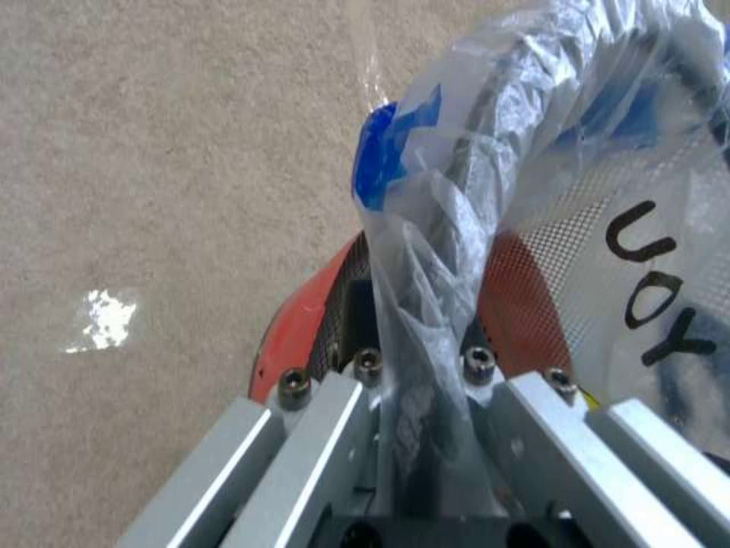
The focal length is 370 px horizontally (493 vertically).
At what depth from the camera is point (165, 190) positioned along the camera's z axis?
1.255ft

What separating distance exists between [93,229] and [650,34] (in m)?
0.418

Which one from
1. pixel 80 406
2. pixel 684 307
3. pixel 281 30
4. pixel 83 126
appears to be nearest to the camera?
pixel 684 307

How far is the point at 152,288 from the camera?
35.8cm

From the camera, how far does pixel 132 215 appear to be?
36.5cm

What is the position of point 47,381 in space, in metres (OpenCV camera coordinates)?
(-0.269, 0.070, 0.311)

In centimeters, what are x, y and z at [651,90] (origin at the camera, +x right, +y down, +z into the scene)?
(9.9, -4.7, 12.8)

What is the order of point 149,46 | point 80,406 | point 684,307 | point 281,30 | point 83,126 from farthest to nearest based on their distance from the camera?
point 281,30 → point 149,46 → point 83,126 → point 80,406 → point 684,307

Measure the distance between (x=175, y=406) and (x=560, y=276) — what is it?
329mm

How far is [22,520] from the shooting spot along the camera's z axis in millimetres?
288

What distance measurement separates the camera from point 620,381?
0.647 ft

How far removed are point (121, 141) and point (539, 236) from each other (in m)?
0.396

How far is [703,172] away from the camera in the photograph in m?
0.146

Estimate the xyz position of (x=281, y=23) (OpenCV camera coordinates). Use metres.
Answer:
(-0.109, -0.244, 0.488)

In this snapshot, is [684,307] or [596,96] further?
[684,307]

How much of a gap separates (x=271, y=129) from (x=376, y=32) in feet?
0.723

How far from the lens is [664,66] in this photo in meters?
0.120

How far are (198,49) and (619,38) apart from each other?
44.6 cm

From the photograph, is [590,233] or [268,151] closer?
[590,233]

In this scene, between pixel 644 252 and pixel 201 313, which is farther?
pixel 201 313

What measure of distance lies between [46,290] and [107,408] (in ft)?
0.312

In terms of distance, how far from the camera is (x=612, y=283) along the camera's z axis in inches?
7.20

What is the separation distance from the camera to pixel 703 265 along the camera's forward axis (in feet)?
0.525
